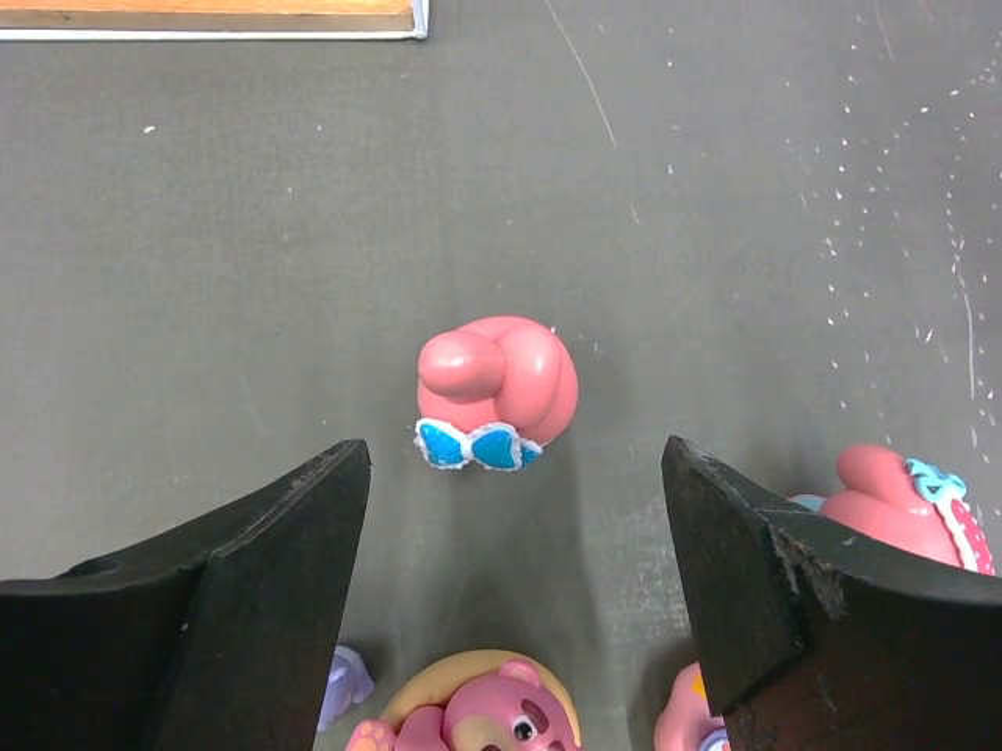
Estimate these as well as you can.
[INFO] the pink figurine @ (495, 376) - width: 0.041 meters.
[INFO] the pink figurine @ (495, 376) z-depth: 0.142 meters.
